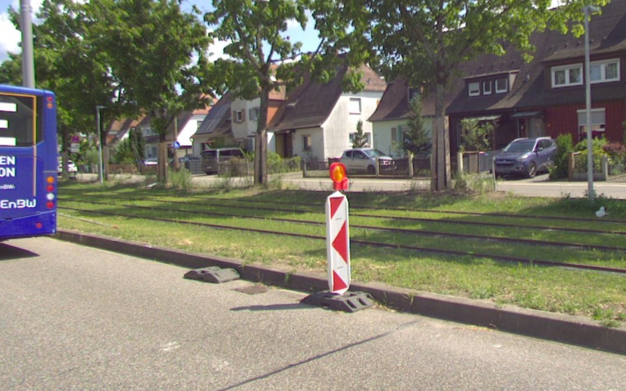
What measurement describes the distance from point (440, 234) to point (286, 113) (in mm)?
39504

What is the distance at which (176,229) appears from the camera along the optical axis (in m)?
13.8

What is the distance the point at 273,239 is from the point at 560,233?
17.7 ft

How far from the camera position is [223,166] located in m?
43.2

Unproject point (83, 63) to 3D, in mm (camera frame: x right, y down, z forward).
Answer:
(-15920, -9131, 42275)

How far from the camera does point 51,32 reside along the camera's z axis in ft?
136

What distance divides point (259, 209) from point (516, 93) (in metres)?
19.0

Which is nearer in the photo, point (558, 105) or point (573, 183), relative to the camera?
point (573, 183)

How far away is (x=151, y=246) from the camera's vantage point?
10506 mm

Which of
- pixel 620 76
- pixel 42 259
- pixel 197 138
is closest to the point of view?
pixel 42 259

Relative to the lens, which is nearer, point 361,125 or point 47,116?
point 47,116

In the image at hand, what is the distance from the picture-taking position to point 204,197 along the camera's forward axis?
2505 cm

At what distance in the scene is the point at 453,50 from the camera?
1782cm

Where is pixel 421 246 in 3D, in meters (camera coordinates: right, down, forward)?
(1.83, 0.83, 9.53)

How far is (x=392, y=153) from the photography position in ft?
123

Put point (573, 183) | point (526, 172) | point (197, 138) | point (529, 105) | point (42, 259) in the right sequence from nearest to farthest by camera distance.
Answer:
point (42, 259) → point (573, 183) → point (526, 172) → point (529, 105) → point (197, 138)

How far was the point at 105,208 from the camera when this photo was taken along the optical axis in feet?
70.9

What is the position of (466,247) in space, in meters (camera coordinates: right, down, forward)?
(2.52, 0.83, 9.15)

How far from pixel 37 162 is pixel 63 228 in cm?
113

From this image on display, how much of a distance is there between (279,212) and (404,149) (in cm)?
1859

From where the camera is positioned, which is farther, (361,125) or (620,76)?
(361,125)

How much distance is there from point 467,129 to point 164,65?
52.2ft

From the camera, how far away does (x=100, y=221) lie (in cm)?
1660
